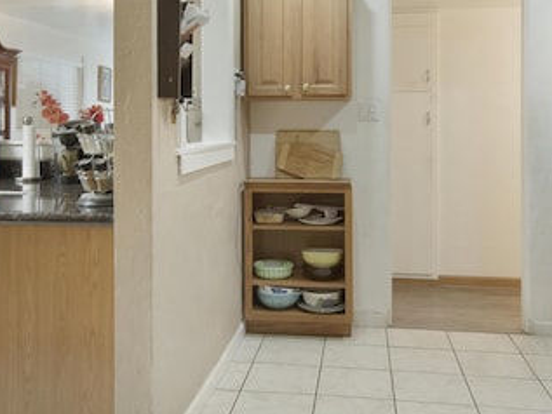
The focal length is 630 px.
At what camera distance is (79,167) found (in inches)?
99.5

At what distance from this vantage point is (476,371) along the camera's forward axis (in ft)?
10.7

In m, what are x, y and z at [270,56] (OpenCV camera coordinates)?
(-0.03, -0.89, 3.62)

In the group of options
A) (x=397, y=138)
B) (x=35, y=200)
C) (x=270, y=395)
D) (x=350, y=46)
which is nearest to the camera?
(x=35, y=200)

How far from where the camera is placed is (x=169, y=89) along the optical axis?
2157 mm

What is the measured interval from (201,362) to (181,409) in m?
0.31

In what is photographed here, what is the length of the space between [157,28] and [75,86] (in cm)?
234

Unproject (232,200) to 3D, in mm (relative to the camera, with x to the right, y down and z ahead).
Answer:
(-242, -39, 3456)

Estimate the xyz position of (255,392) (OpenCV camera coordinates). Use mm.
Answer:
(-99, 845, 2982)

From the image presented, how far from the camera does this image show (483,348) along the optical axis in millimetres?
3592

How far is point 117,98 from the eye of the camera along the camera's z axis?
2095 mm

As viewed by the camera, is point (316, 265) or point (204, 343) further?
point (316, 265)

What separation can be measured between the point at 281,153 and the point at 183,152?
1.49 metres

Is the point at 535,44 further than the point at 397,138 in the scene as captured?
No

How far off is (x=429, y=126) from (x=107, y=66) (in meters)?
2.49

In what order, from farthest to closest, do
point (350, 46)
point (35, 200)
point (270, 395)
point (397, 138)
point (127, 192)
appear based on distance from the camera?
point (397, 138)
point (350, 46)
point (270, 395)
point (35, 200)
point (127, 192)

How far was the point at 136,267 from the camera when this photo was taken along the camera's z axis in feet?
6.95

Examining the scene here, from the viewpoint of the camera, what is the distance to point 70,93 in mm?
4259

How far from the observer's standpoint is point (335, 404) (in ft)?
9.38

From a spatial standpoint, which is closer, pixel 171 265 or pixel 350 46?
pixel 171 265

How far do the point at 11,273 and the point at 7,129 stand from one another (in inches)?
84.3

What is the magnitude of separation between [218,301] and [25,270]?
1.16 m

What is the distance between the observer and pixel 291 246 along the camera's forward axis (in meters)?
4.01
